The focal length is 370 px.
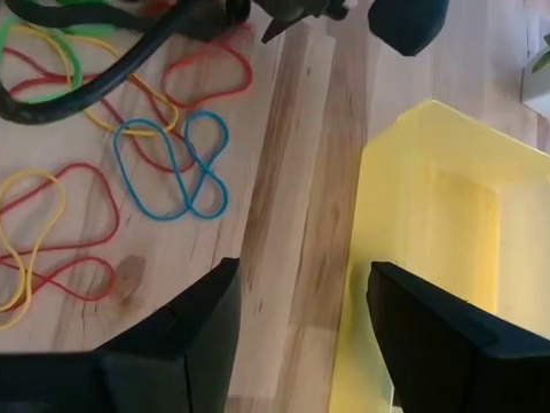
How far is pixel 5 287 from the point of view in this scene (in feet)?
0.620

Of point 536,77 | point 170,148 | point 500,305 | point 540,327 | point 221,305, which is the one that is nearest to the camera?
point 221,305

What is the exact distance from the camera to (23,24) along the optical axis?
210 mm

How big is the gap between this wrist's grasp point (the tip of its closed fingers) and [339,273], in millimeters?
173

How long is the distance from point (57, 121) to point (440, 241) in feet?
0.989

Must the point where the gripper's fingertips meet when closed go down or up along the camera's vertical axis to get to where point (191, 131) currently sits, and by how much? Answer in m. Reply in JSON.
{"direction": "up", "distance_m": 0.068}

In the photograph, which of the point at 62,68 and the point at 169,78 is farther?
the point at 169,78

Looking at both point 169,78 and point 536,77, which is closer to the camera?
point 169,78

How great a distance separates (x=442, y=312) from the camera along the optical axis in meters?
0.070

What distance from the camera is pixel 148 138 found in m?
0.231

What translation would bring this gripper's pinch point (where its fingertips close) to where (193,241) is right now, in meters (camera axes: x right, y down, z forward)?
(-0.062, 0.003, 0.125)

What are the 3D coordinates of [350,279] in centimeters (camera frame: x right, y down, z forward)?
(5.5, 5.3, 27.2)

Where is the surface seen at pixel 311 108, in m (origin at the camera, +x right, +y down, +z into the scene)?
(0.028, -0.075, 0.286)

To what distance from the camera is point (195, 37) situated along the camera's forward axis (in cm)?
25.4

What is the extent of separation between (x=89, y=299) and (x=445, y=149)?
0.922 feet

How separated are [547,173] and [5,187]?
15.66 inches

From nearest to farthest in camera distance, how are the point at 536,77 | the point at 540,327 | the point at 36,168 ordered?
1. the point at 36,168
2. the point at 540,327
3. the point at 536,77

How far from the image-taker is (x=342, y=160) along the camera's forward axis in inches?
11.46

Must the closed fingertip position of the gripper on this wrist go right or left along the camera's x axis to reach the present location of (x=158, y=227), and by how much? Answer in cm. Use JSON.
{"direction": "left", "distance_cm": 8.1}

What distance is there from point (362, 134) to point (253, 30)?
0.383 feet

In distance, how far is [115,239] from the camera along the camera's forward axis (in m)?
0.215

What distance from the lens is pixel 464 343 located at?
60mm

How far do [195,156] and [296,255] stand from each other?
3.81 inches

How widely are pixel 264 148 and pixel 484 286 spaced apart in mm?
239

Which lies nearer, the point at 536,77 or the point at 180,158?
the point at 180,158

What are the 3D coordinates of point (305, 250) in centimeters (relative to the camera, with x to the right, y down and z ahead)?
(2.2, 3.2, 26.6)

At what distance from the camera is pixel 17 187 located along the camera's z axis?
0.198 metres
